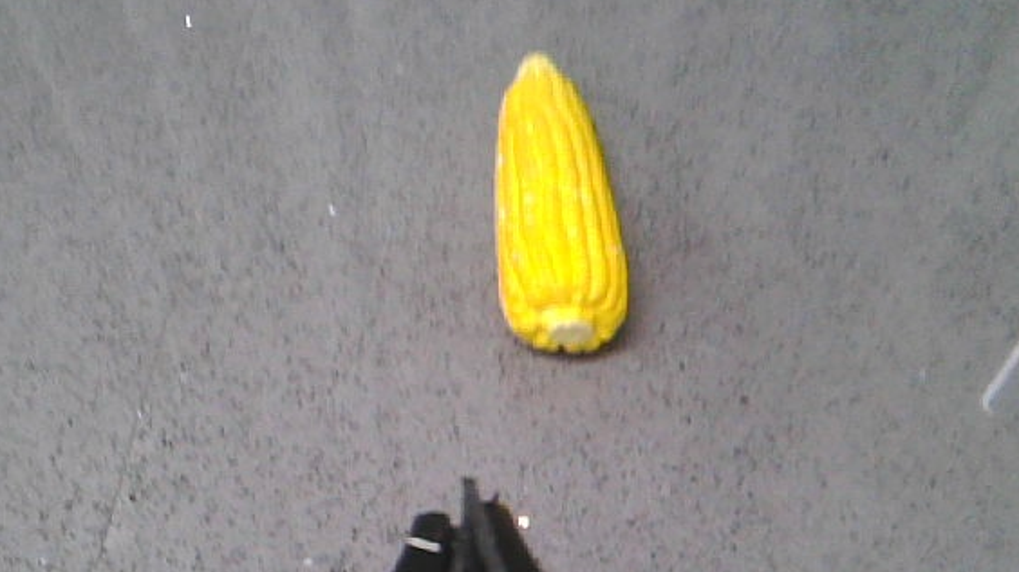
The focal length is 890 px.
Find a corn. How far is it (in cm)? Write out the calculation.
Location: (560, 260)
Edge pixels: (497, 206), (611, 199)
Size in pixels = sqrt((611 - 497)^2 + (206 - 199)^2) = 114 px
Actual size: about 4.7 cm
Depth = focal length * actual size / size in pixels = 890 * 4.7 / 114 = 36.7 cm
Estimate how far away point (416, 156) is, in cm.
44.9
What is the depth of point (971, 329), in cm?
37.2
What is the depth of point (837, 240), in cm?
40.6
